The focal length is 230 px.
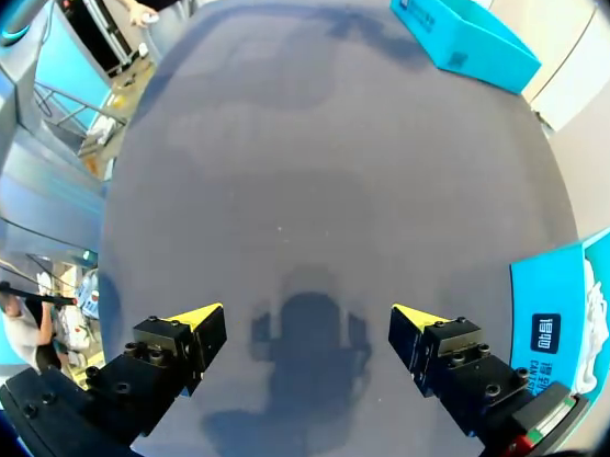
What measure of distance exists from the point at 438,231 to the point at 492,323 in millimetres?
164

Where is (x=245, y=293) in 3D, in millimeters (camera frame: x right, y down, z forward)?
(-68, 74, 250)

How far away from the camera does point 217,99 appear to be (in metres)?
0.33

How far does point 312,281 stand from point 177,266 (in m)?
0.17

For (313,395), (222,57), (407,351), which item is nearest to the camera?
(407,351)

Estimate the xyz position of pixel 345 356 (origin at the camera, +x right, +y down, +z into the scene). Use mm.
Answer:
(44, 144, 229)

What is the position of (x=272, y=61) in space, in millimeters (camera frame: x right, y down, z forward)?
(-62, -311, 347)

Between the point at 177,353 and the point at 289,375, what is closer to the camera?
the point at 177,353

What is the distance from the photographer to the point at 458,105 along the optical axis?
0.31 m

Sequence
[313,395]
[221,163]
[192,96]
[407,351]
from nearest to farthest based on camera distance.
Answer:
1. [407,351]
2. [313,395]
3. [221,163]
4. [192,96]

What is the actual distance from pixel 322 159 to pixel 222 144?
0.14 metres

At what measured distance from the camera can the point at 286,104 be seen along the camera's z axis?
0.32 m

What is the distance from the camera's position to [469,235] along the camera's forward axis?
0.842 feet

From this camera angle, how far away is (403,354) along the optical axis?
0.296 ft

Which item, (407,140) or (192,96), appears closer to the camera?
(407,140)

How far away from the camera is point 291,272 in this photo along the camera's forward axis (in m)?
0.26

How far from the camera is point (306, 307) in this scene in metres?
0.24

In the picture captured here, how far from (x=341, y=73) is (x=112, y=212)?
1.488ft

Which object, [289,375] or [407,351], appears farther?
[289,375]

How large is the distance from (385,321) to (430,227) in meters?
0.13

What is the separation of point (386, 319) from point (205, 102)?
1.387 feet

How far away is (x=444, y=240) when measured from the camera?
25.7cm

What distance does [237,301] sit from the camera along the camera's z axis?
24.8 cm
